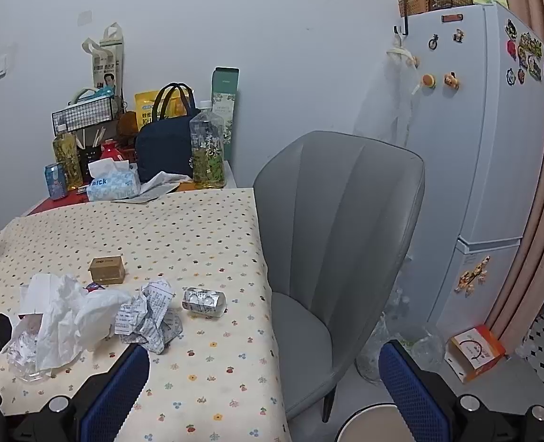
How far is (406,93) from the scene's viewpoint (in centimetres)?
102.1

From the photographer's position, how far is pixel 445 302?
93.4cm

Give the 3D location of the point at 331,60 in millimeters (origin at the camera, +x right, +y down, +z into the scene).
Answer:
(246, -665, 1049)

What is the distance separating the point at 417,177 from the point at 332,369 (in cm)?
44.2

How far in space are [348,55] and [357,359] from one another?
4.057ft

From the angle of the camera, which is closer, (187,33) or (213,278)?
(213,278)

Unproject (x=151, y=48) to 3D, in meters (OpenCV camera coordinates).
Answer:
(-0.446, -0.680, 0.909)

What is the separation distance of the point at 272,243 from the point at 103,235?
44.8 cm

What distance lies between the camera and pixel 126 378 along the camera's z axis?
0.080 m

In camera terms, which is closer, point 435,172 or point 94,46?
point 94,46

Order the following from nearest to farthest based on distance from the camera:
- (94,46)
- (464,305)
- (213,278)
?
(213,278) < (94,46) < (464,305)

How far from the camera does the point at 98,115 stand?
0.852 metres

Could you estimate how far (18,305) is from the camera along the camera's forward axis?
0.298 metres

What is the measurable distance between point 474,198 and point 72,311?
41.26 inches

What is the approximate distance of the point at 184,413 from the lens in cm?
20.0

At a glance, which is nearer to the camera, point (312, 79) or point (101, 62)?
point (101, 62)

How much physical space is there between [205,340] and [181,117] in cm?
67.0

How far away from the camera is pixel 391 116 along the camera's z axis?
44.77 inches

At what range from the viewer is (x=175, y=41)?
917 millimetres

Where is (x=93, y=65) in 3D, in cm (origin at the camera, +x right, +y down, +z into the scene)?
(-63.8, -60.1, 81.1)

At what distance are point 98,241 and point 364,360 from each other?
0.984 metres

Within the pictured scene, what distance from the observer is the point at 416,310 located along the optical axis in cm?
109.5

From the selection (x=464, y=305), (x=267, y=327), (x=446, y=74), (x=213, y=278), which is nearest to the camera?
(x=267, y=327)
